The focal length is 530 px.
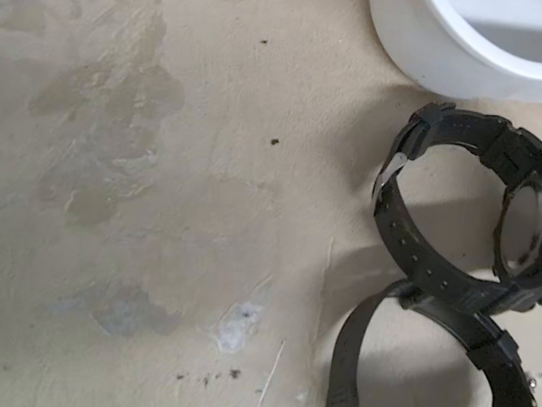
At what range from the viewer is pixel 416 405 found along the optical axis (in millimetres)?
209

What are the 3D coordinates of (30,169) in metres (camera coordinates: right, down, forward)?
(-0.075, -0.012, 0.195)

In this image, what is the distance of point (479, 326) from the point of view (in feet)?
0.64

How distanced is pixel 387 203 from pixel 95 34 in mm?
118

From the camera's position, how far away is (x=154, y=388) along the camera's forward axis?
19.4 centimetres

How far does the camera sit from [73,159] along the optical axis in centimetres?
19.7

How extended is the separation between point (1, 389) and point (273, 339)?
8.1 cm

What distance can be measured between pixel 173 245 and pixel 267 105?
0.06 meters

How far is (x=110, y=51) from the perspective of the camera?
0.665 feet

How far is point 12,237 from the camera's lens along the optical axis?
0.19 meters

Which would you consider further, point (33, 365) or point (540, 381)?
point (540, 381)

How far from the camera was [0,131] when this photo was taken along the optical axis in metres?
0.19

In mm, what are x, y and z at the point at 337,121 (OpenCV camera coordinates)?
(27, -32, 215)

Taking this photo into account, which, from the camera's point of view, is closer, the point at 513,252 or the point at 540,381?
the point at 513,252

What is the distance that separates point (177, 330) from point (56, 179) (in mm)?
61

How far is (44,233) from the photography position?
19.4cm

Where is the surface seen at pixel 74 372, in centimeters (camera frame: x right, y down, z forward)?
(-5.8, 4.8, 19.1)

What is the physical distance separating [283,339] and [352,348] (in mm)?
27

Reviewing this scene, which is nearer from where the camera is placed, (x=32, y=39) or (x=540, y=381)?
(x=32, y=39)

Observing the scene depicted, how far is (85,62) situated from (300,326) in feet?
0.38

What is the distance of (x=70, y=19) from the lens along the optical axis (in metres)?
0.20
